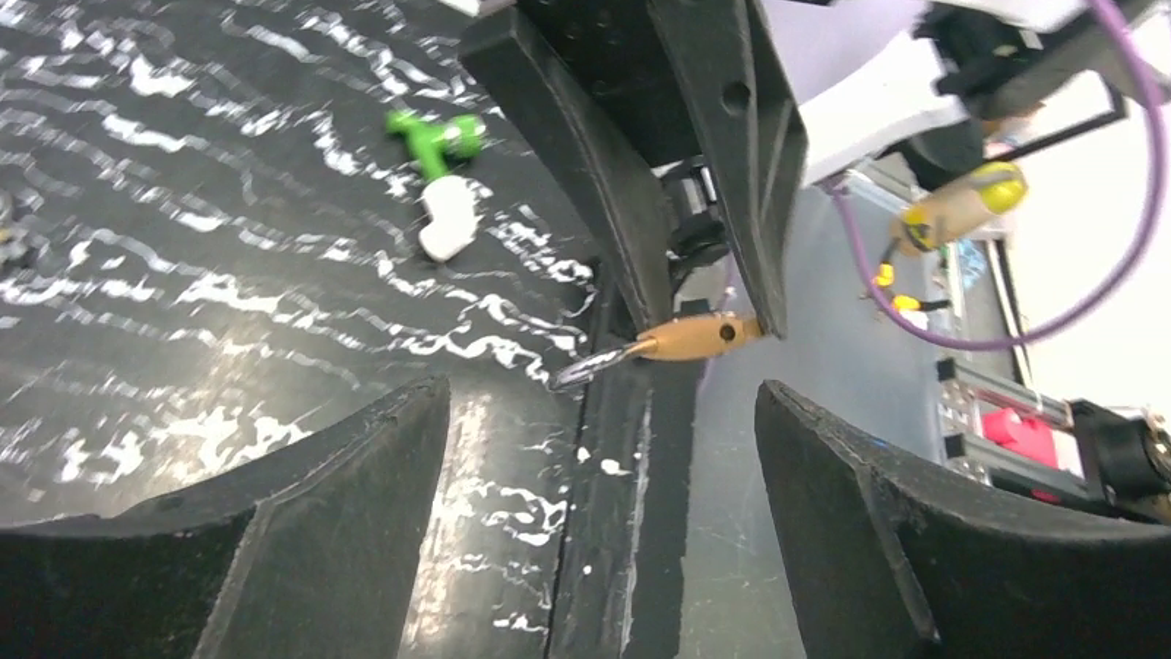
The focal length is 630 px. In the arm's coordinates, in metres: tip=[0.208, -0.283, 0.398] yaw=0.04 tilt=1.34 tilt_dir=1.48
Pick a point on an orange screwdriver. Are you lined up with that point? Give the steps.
Orange screwdriver: at (702, 338)
Going straight down, the gripper lands at: (345, 531)
Gap right in the image ≈ 0.047 m
Gap up in the image ≈ 0.030 m
Image right, in the arm's axes = (cos(yaw), sin(yaw)) = (cos(0.04), sin(0.04)) = (0.999, 0.040)
Image up, in the arm's axes = (-sin(yaw), cos(yaw)) = (-0.040, 0.999)
Move = gap right × image right + gap up × image up = 0.047 × (0.999, 0.040) + 0.030 × (-0.040, 0.999) = (0.046, 0.032) m
New position = tip + move = (0.208, -0.283) + (0.046, 0.032) = (0.254, -0.251) m
Length of the move = √(0.046² + 0.032²) = 0.056 m
Lined up (within 0.02 m)? 0.056 ≥ 0.02, so no
